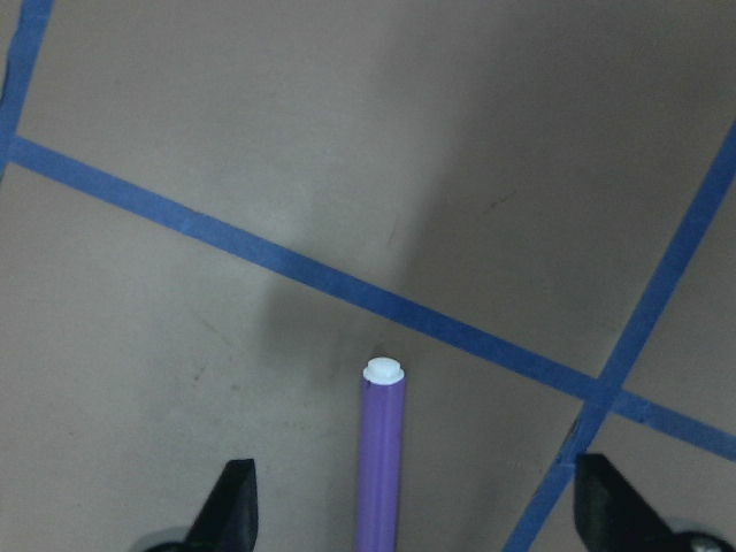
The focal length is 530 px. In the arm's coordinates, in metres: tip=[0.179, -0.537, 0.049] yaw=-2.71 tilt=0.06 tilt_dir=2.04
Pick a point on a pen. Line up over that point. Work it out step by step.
Pen: at (380, 461)
Spot straight below the gripper: (404, 411)
Gap right in the picture ≈ -0.009 m
Gap up in the picture ≈ -0.020 m
Picture right, in the arm's axes = (cos(yaw), sin(yaw)) = (cos(-2.71), sin(-2.71)) = (-0.908, -0.418)
Picture up, in the arm's axes = (-sin(yaw), cos(yaw)) = (0.418, -0.908)
Move = gap right × picture right + gap up × picture up = -0.009 × (-0.908, -0.418) + (-0.020) × (0.418, -0.908) = (0.000, 0.022) m
New position = tip + move = (0.179, -0.537) + (0.000, 0.022) = (0.179, -0.515) m
Distance to move = √(0.000² + 0.022²) = 0.022 m
Lined up before the move (within 0.02 m)? 0.022 ≥ 0.02, so no
